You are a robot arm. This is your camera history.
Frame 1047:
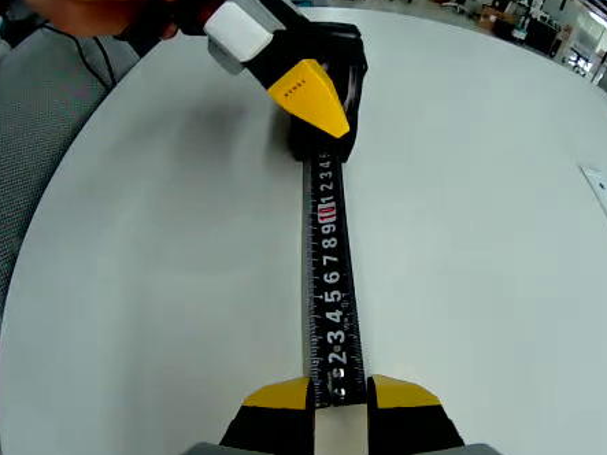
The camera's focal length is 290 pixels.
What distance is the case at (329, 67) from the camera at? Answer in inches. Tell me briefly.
Depth: 6.0 inches.
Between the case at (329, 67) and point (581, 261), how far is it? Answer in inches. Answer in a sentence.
It's about 9.2 inches.
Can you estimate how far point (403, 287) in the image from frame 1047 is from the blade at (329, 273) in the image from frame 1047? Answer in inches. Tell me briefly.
1.7 inches or so.
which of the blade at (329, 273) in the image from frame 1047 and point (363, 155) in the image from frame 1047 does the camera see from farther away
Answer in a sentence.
Point (363, 155) in the image from frame 1047 lies farther out.
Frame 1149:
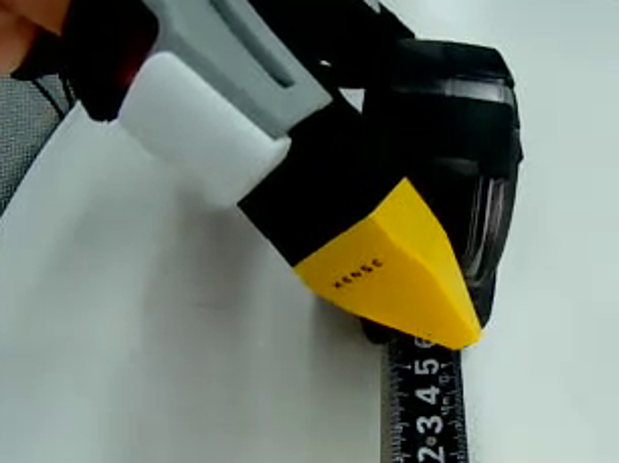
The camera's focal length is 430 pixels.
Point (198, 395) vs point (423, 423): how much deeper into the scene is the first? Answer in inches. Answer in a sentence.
Point (198, 395) sits 1.4 inches further back.
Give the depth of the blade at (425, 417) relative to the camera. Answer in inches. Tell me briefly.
Estimated at 4.5 inches.
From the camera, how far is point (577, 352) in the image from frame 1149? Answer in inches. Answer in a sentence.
That's 5.1 inches.
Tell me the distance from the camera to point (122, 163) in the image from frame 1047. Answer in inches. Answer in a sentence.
It's roughly 8.3 inches from the lens.
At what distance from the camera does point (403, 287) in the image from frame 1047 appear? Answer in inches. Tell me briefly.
5.8 inches from the camera.
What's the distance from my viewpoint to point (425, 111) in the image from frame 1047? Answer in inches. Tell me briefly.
About 9.4 inches from the camera.
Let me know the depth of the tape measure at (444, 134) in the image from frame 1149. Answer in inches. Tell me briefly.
About 3.9 inches from the camera.
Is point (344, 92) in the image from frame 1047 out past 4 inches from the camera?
yes
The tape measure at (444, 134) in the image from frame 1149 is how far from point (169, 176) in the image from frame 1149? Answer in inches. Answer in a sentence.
It's about 6.7 inches.
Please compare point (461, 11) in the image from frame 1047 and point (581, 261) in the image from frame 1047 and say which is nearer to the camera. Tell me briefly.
Should be point (581, 261) in the image from frame 1047.
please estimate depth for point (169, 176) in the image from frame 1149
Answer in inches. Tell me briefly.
8.9 inches, roughly.
